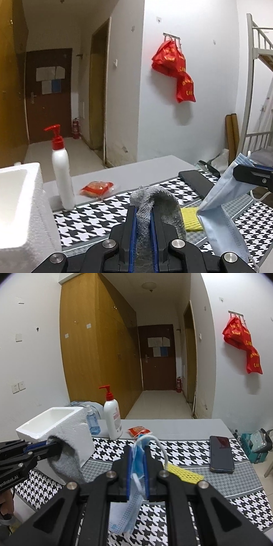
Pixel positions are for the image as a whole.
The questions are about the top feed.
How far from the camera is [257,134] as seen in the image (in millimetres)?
1406

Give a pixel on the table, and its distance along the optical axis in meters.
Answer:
[113,176], 0.538 meters

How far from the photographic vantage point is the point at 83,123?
3336 mm

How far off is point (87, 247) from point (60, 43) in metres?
4.029

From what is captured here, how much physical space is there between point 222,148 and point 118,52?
1.861m

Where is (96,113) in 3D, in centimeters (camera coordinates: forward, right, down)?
(284.1, -68.6, -40.6)

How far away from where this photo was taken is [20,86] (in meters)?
2.538

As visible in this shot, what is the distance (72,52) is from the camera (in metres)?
3.315

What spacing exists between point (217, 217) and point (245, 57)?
8.573ft

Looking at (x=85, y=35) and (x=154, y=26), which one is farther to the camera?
(x=85, y=35)

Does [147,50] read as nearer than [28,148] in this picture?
Yes

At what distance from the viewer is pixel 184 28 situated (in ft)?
4.762

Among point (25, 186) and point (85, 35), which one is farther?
point (85, 35)

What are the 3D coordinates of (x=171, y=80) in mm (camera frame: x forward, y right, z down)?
(1536, 319, -536)

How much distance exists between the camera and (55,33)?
2.998 metres

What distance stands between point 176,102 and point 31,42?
3.407 m

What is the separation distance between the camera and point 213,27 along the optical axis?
163.6 cm

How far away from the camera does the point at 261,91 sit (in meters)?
1.803
